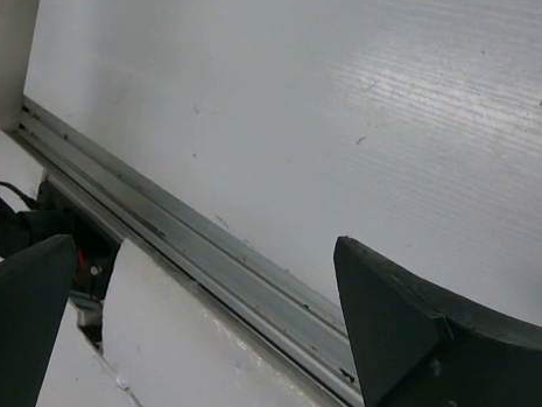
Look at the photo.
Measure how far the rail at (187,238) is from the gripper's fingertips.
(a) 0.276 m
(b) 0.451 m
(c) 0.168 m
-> a
